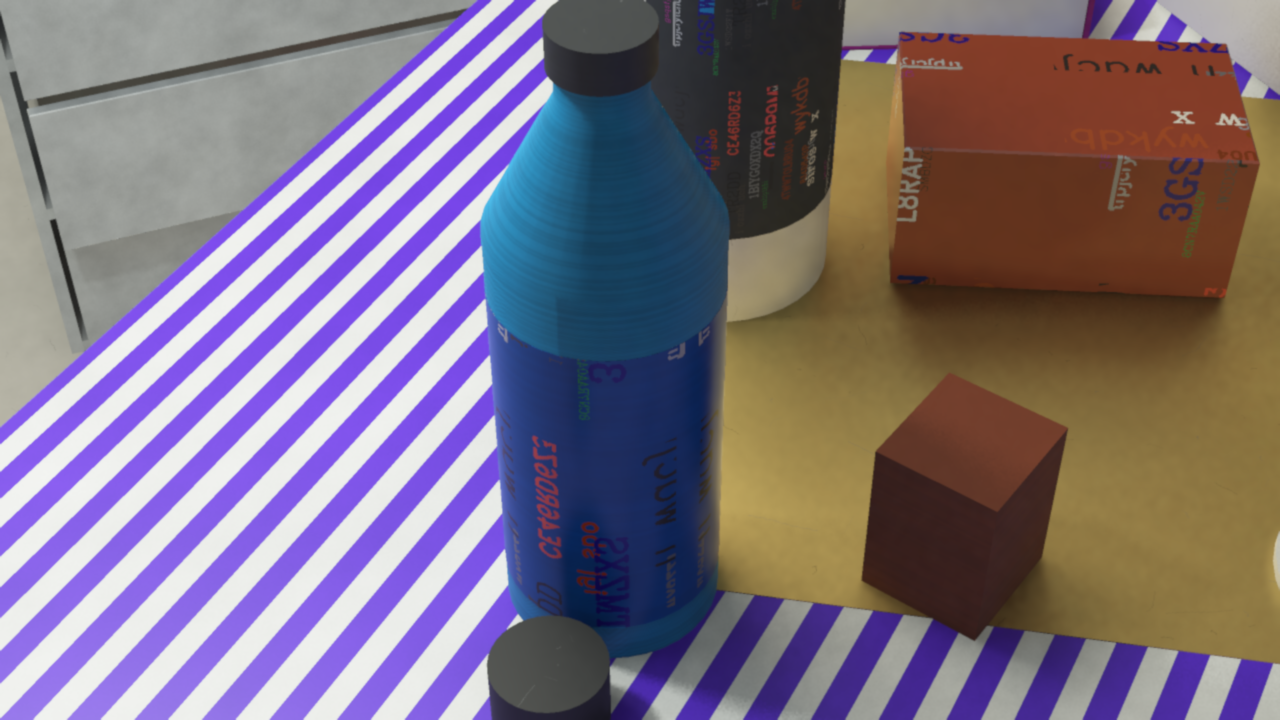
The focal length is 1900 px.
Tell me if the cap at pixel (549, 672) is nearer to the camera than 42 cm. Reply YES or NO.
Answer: NO
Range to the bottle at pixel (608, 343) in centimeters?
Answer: The z-distance from the camera to the bottle at pixel (608, 343) is 51.5 cm.
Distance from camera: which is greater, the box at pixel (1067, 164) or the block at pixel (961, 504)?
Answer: Given the box at pixel (1067, 164) and the block at pixel (961, 504), the farther one from the lens is the box.
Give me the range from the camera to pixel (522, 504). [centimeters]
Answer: The estimated depth of pixel (522, 504) from the camera is 57.4 cm.
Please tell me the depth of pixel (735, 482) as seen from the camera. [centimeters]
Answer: The distance between the camera and pixel (735, 482) comes out to 66.2 cm.
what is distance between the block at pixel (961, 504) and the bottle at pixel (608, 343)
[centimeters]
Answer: Taking depth into account, the block at pixel (961, 504) and the bottle at pixel (608, 343) are 13.2 cm apart.
